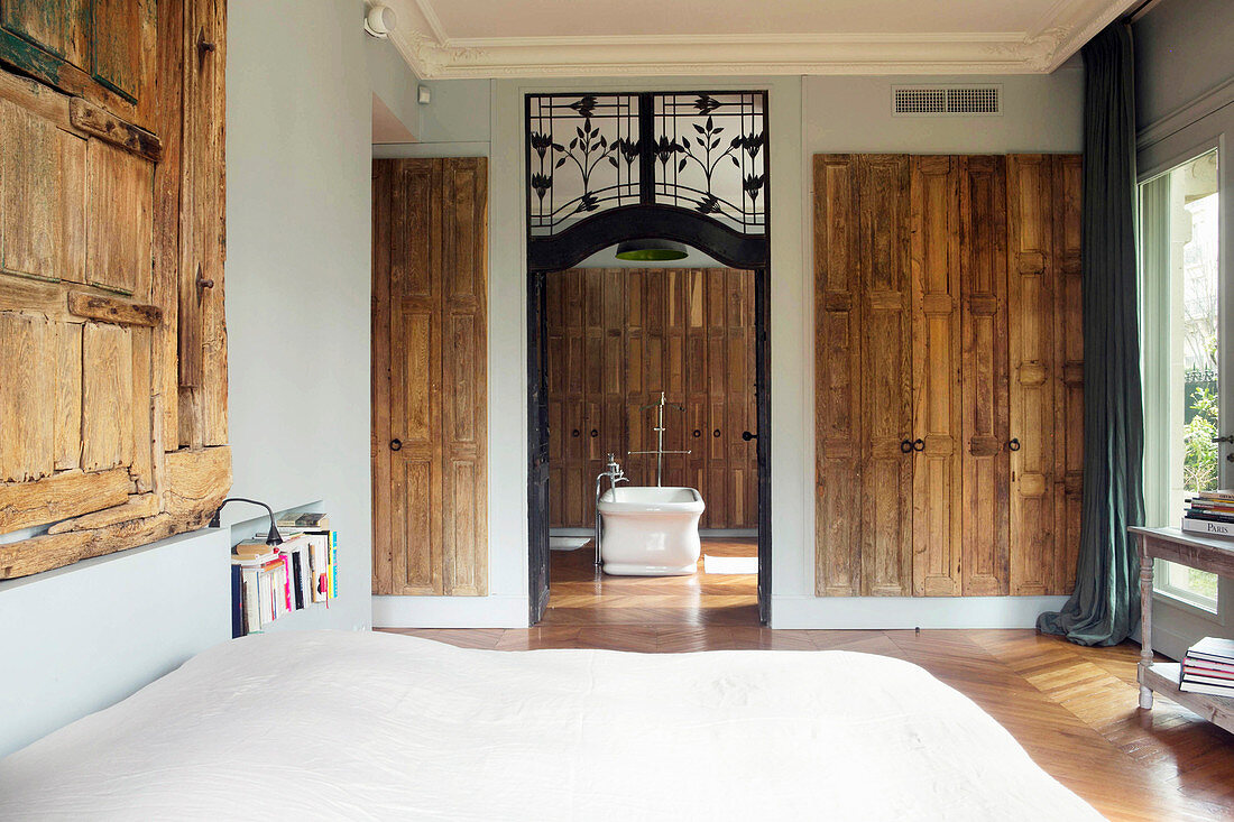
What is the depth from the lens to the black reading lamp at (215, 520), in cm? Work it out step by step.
Edges: (211, 518), (283, 541)
Real size across the view ≈ 22.9 cm
Size in pixels = √((283 - 211)² + (541 - 518)²) = 76 px
Focal length ≈ 800 px
Distance = focal length · real size / size in pixels = 800 · 22.9 / 76 = 241.1 cm
